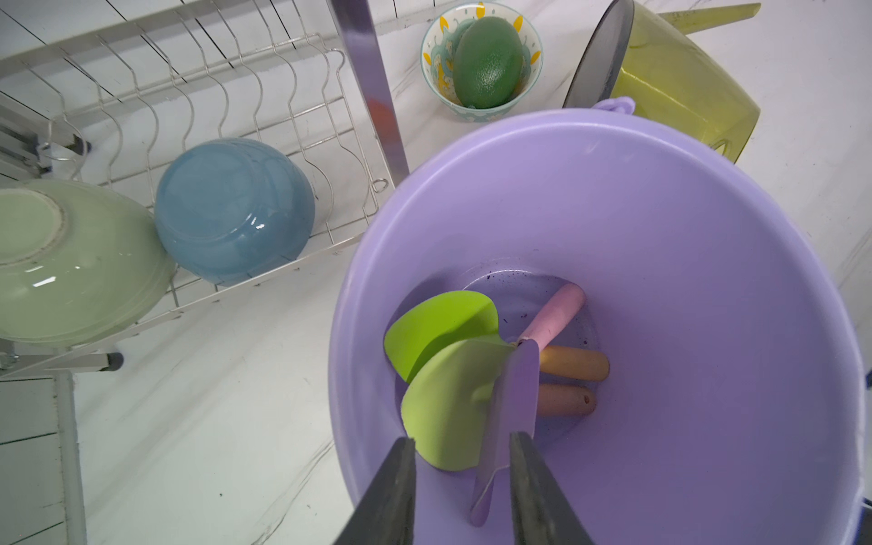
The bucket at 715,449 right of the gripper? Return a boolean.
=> True
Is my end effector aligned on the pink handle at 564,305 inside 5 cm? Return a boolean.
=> False
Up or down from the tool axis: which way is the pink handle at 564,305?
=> Down.
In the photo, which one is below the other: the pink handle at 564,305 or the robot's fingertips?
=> The robot's fingertips.
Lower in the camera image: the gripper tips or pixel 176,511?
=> Pixel 176,511.
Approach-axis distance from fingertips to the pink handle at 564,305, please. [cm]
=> 14.3 cm.
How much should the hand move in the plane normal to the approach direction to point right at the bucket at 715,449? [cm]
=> 13.0 cm to the right / 5.3 cm down.
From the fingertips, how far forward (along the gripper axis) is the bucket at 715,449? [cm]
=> 3.6 cm.
